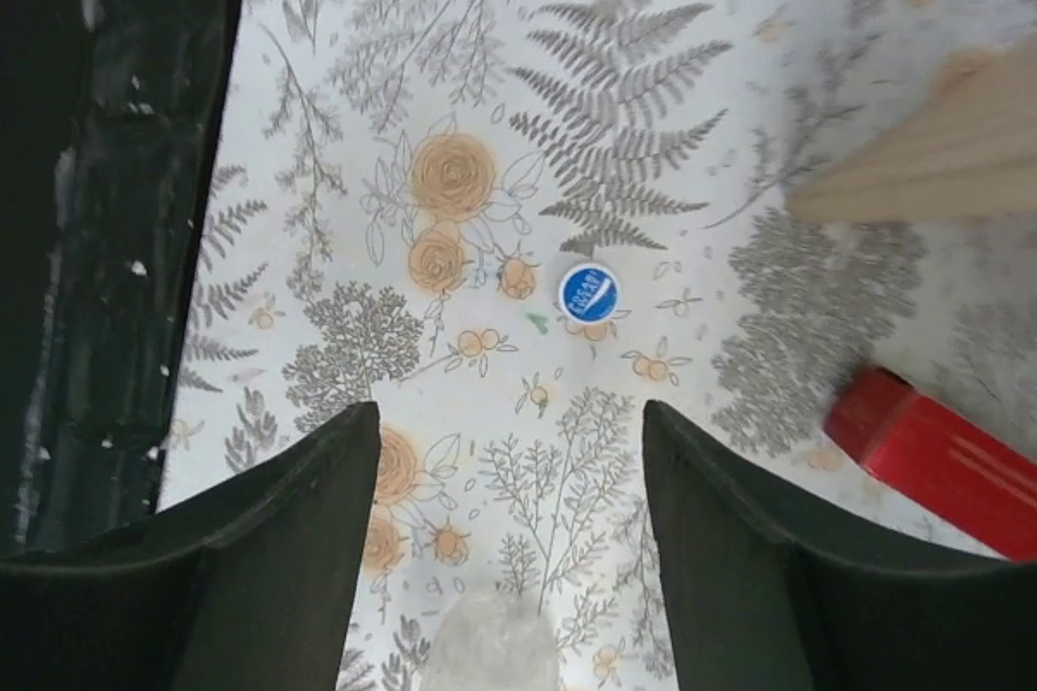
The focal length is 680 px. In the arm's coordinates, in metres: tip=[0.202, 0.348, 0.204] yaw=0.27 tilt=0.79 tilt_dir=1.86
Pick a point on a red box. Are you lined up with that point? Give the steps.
Red box: at (912, 441)
Going straight down, the gripper lands at: (523, 339)
Gap right in the picture ≈ 0.162 m
Gap up in the picture ≈ -0.038 m
Picture right, in the arm's axes = (cos(yaw), sin(yaw)) = (cos(0.27), sin(0.27)) = (0.964, 0.267)
Picture up, in the arm's axes = (-sin(yaw), cos(yaw)) = (-0.267, 0.964)
Move = gap right × picture right + gap up × picture up = 0.162 × (0.964, 0.267) + (-0.038) × (-0.267, 0.964) = (0.166, 0.007) m
New position = tip + move = (0.202, 0.348) + (0.166, 0.007) = (0.368, 0.355) m
Length of the move = √(0.166² + 0.007²) = 0.166 m
Lined up (within 0.02 m)? 0.166 ≥ 0.02, so no
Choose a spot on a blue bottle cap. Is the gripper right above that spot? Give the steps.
Blue bottle cap: at (589, 286)
Going straight down, the gripper lands at: (523, 339)
Gap right in the picture ≈ 0.031 m
Gap up in the picture ≈ 0.026 m
Picture right, in the arm's axes = (cos(yaw), sin(yaw)) = (cos(0.27), sin(0.27)) = (0.964, 0.267)
Picture up, in the arm's axes = (-sin(yaw), cos(yaw)) = (-0.267, 0.964)
Move = gap right × picture right + gap up × picture up = 0.031 × (0.964, 0.267) + 0.026 × (-0.267, 0.964) = (0.023, 0.033) m
New position = tip + move = (0.202, 0.348) + (0.023, 0.033) = (0.225, 0.381) m
Length of the move = √(0.023² + 0.033²) = 0.040 m
Lined up (within 0.02 m)? 0.040 ≥ 0.02, so no
